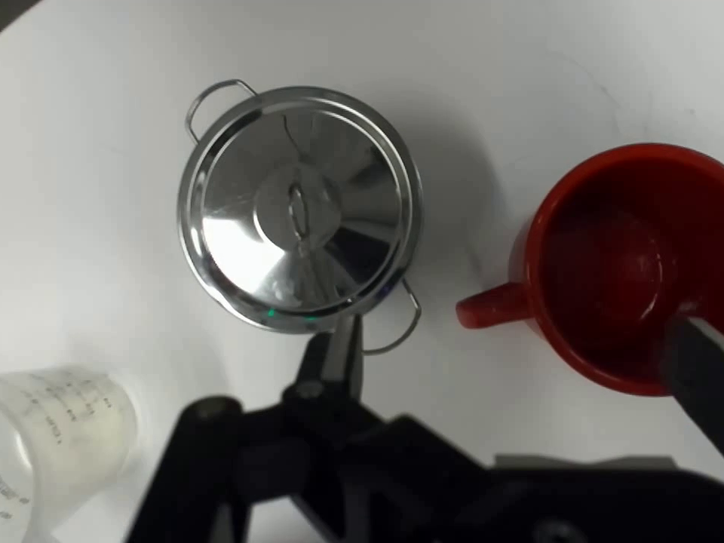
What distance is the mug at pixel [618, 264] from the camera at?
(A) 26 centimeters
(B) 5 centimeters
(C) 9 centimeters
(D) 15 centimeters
A

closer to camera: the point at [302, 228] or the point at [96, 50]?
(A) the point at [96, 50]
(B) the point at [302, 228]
B

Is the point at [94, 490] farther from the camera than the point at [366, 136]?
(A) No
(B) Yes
B

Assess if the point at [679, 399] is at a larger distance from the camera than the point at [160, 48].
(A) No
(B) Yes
A

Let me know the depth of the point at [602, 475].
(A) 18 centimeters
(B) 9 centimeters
B

